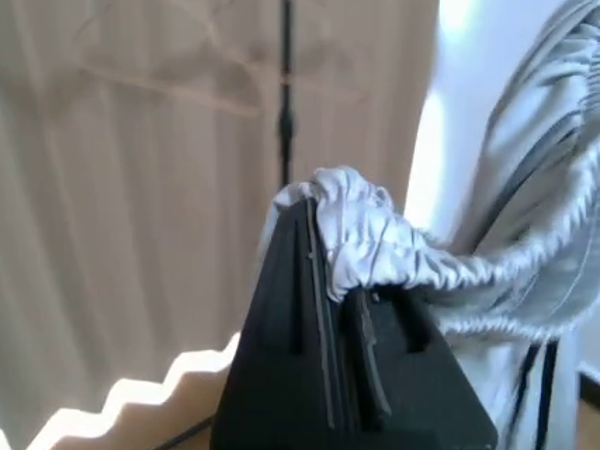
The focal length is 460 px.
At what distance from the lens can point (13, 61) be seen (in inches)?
30.86

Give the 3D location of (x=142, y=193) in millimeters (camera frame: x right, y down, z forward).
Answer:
(-354, -71, 1025)

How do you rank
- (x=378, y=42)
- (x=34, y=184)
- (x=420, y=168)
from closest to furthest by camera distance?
1. (x=34, y=184)
2. (x=378, y=42)
3. (x=420, y=168)

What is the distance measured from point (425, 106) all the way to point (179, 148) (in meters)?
0.85

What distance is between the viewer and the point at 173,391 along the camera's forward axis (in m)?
1.27

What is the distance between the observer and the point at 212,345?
1.34 metres

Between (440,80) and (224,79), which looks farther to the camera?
(440,80)

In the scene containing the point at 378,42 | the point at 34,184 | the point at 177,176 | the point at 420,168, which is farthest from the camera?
the point at 420,168

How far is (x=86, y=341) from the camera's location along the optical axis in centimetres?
108.1

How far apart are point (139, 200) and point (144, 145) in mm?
124

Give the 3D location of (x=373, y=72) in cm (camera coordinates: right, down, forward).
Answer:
(20.7, -43.3, 131.2)

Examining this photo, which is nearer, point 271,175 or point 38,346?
point 38,346

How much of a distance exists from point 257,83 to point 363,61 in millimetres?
345

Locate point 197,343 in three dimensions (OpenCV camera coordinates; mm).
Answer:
(-298, 345, 1315)

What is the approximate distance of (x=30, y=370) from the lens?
1.03 m

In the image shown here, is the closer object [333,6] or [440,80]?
[333,6]

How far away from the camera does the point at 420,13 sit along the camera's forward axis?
4.373 ft

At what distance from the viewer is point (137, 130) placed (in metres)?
0.96

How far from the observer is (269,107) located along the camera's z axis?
1144mm

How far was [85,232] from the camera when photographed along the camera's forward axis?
985 millimetres

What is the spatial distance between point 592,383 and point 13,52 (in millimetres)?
1565

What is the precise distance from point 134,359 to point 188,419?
0.22 meters

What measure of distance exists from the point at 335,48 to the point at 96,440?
1176 mm
